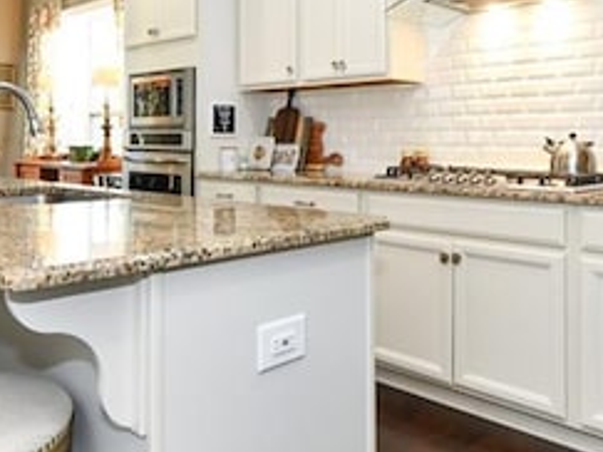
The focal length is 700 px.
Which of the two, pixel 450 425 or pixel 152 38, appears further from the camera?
pixel 152 38

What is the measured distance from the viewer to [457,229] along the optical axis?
286cm

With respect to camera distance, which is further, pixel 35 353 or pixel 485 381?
pixel 485 381

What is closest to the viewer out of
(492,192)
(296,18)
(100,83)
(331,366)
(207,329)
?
(207,329)

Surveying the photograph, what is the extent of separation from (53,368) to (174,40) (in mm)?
3016

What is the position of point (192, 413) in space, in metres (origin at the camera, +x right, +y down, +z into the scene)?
(-0.21, 0.34, 1.36)

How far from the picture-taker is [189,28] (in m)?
4.09

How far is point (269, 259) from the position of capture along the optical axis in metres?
1.47

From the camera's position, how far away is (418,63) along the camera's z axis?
3587 millimetres

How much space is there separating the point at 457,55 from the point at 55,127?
4.53 m

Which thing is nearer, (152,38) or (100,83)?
(152,38)

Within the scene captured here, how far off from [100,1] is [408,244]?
428cm

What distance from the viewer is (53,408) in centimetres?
138

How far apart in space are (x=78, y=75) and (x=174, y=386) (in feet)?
19.0

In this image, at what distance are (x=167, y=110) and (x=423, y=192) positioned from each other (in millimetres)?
1982

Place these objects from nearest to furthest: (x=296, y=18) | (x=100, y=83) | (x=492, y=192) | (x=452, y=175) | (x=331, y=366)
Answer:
1. (x=331, y=366)
2. (x=492, y=192)
3. (x=452, y=175)
4. (x=296, y=18)
5. (x=100, y=83)

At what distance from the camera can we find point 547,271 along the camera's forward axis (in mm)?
2619

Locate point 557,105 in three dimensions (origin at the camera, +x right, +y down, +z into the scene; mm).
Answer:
(1163, -559, 3146)

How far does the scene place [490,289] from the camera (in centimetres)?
280

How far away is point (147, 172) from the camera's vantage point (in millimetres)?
4428

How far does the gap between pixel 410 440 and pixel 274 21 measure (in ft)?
7.78

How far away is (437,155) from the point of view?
3.64 metres

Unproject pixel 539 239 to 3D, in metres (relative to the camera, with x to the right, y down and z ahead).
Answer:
(0.88, 0.04, 2.62)
